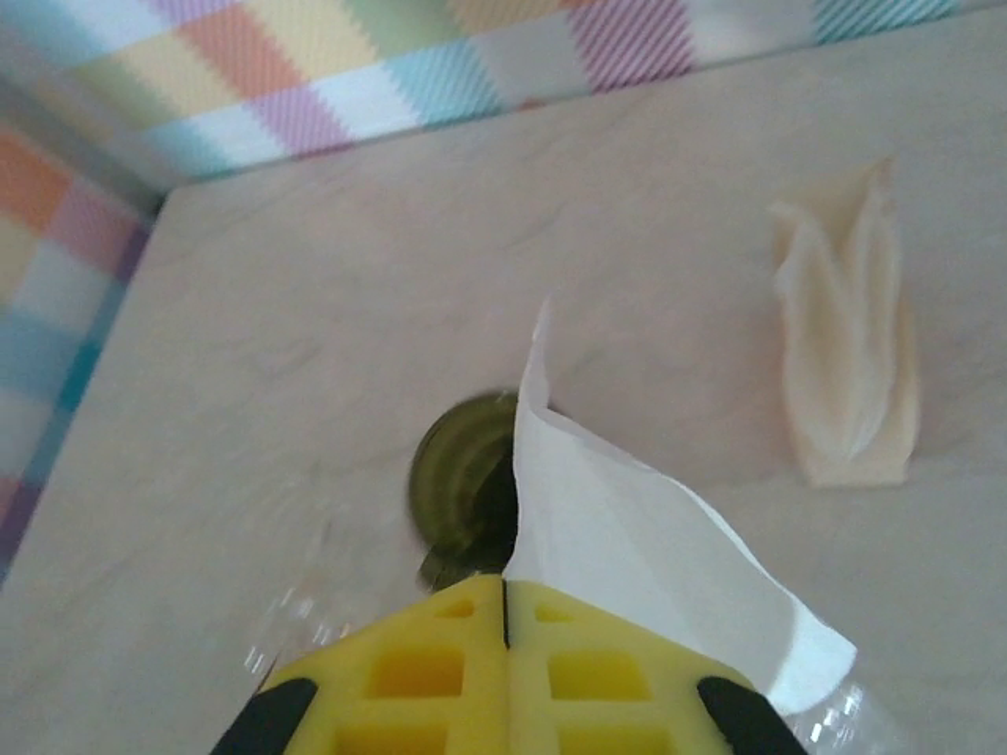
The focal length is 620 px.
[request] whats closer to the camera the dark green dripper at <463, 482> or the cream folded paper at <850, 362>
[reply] The cream folded paper.
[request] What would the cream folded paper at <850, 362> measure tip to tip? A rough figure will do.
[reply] 17 centimeters.
